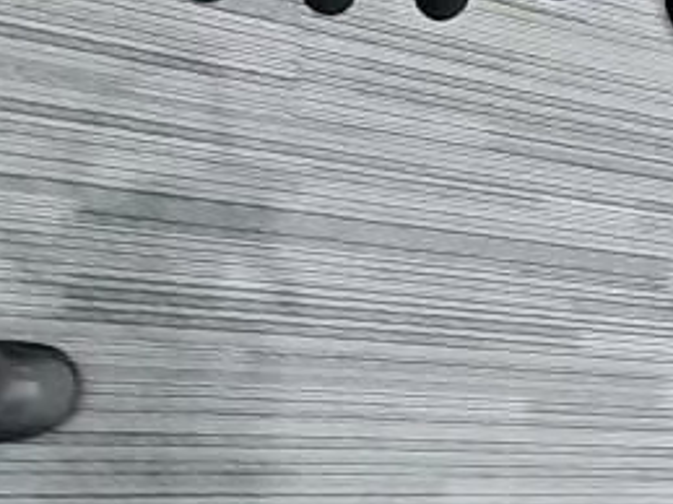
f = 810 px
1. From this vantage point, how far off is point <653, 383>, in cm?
77.5
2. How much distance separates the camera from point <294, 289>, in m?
0.679
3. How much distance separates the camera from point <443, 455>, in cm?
71.5
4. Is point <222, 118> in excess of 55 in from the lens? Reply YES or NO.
NO
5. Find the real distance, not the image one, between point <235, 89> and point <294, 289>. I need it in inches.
6.7
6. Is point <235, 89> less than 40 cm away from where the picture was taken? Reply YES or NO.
NO
